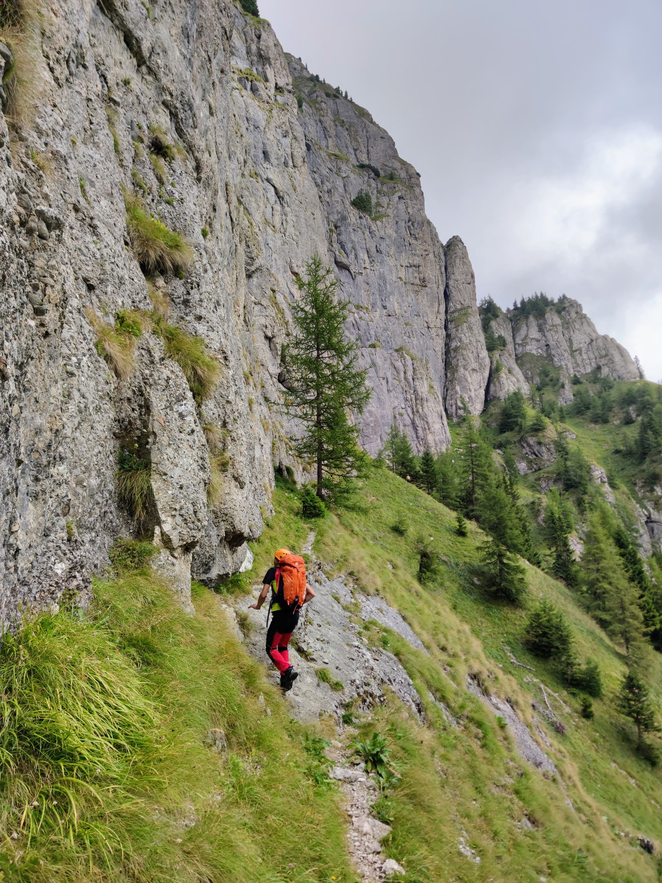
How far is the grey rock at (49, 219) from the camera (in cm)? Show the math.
Opposite edges: (38, 206), (59, 229)
Real size ≈ 35.4 cm
Apparent size = sqrt((59 - 38)^2 + (229 - 206)^2) = 31 px
Focal length ≈ 390 px
Distance from the camera = focal length * real size / apparent size = 390 * 35.4 / 31 = 445.4 cm
